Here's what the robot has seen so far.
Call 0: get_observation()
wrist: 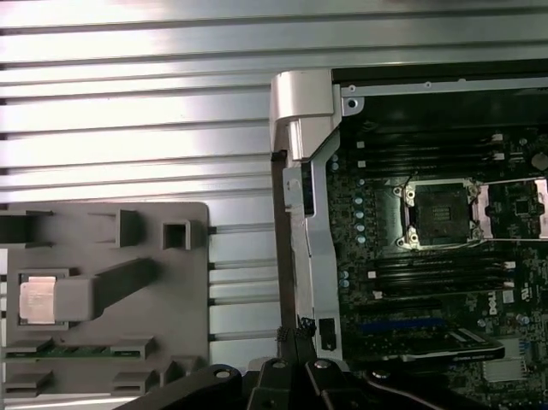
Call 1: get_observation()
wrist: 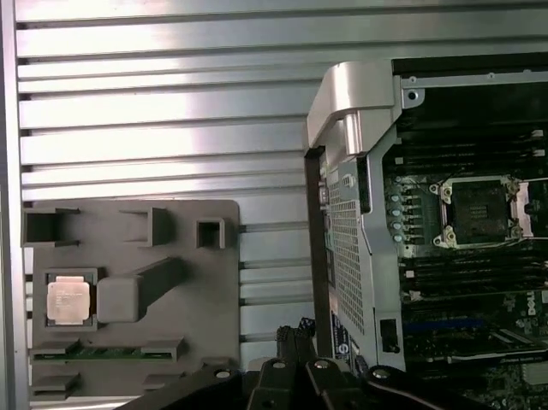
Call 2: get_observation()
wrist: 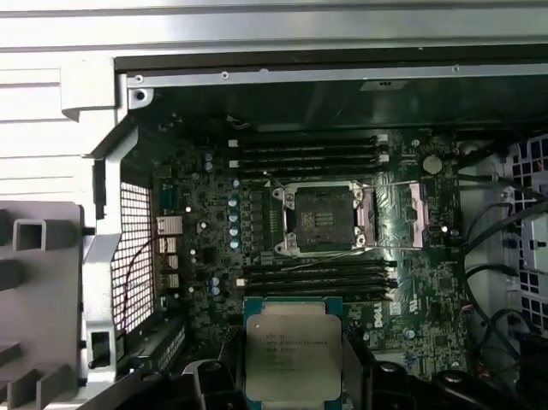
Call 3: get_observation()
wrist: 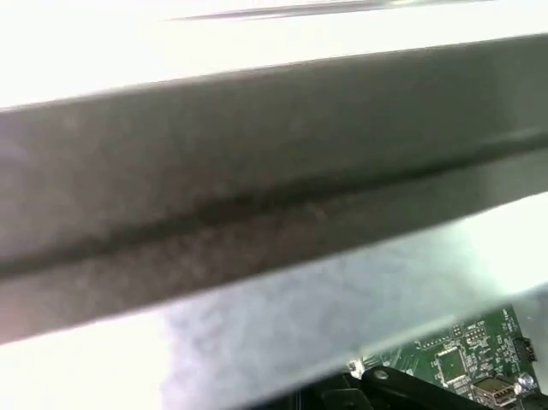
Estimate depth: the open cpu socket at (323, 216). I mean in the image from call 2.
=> Seen from the camera, the open cpu socket at (323, 216) lies at a depth of 344 millimeters.
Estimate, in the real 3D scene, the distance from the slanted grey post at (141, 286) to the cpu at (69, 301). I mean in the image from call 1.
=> Measured point to point, the slanted grey post at (141, 286) and the cpu at (69, 301) are 167 millimeters apart.
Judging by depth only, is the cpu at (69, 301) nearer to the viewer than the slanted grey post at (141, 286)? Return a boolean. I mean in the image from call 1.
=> false
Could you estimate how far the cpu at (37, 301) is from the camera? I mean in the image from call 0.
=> The cpu at (37, 301) lies at roughly 353 millimeters from the camera.
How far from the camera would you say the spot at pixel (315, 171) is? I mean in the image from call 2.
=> Along the camera's viewing axis, the spot at pixel (315, 171) is 346 millimeters out.
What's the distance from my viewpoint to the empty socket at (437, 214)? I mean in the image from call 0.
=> The depth of the empty socket at (437, 214) is 365 millimeters.
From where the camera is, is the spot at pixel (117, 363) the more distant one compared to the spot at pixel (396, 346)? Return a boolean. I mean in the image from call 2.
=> false
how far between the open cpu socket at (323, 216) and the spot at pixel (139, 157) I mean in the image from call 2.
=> A string stretched from the open cpu socket at (323, 216) to the spot at pixel (139, 157) would measure 184 millimeters.
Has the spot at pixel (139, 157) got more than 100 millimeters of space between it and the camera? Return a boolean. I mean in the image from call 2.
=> true
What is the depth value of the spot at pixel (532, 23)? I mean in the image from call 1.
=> As far as I can tell, the spot at pixel (532, 23) is 377 millimeters from the camera.
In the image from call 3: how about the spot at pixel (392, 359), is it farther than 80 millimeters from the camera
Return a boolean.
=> true
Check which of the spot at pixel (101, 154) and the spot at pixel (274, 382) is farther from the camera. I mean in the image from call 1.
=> Checking the spot at pixel (101, 154) against the spot at pixel (274, 382), the farther from the camera turns out to be the spot at pixel (101, 154).
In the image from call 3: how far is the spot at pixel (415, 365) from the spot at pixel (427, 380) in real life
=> The distance of the spot at pixel (427, 380) from the spot at pixel (415, 365) is about 11 millimeters.
